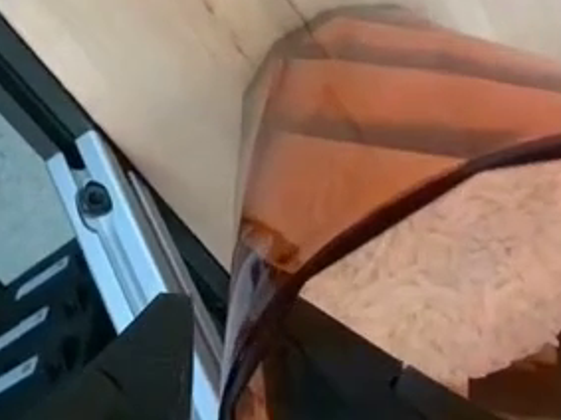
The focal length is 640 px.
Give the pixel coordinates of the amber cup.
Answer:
[476,232]

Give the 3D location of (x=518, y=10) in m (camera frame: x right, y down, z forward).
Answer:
(0.062, -0.053, 0.181)

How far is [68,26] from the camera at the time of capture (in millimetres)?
162

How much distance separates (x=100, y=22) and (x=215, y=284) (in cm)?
8.9

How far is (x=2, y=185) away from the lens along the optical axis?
97.5 cm

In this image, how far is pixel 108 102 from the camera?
0.175m

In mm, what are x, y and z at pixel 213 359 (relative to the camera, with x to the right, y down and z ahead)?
(-19, 40, 171)

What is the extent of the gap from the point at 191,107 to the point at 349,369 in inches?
4.67

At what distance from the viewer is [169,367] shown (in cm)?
7.3

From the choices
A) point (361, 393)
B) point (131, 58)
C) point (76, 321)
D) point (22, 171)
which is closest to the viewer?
point (361, 393)

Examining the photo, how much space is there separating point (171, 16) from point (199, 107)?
0.088 feet

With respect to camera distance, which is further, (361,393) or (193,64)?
(193,64)

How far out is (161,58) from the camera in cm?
17.1

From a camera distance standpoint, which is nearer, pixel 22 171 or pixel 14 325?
pixel 14 325

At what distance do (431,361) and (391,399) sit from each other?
0.072 meters

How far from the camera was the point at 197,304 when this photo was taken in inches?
7.14

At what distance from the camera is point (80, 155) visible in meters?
0.181

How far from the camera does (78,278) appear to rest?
1.151 feet
